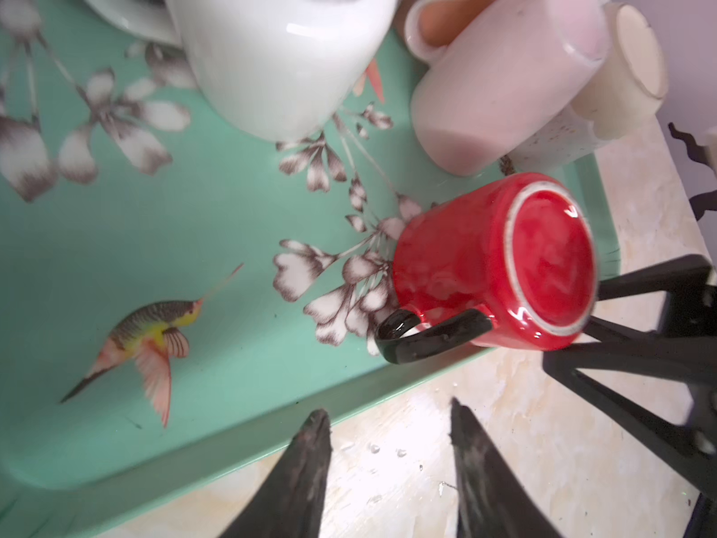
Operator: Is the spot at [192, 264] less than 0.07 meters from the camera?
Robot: No.
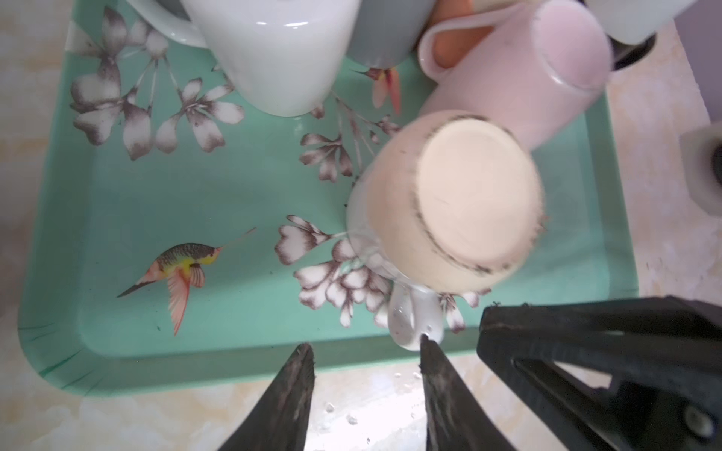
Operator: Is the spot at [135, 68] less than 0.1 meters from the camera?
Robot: No.
